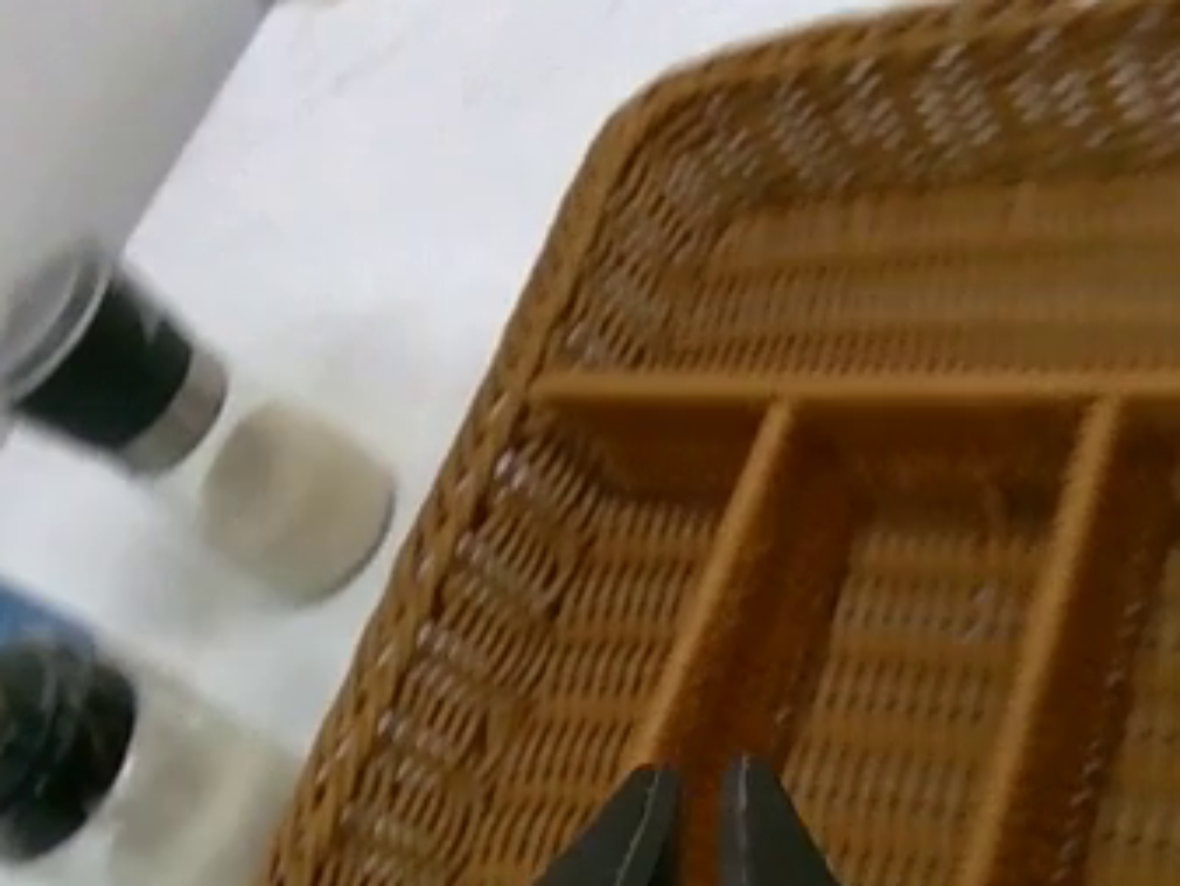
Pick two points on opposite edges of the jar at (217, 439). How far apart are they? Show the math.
Real size ≈ 13.7 cm
Endpoints: (12, 303), (377, 545)
Size in pixels = √((377 − 12)² + (545 − 303)²) = 438 px
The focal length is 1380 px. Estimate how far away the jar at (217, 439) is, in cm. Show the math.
Distance from the camera = focal length × real size ÷ size in pixels = 1380 × 13.7 ÷ 438 = 43.2 cm
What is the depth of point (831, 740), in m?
0.35
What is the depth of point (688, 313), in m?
0.45
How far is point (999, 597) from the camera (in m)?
0.34
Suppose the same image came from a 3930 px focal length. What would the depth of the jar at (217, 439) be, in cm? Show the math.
Distance from the camera = focal length × real size ÷ size in pixels = 3930 × 13.7 ÷ 438 = 122.9 cm
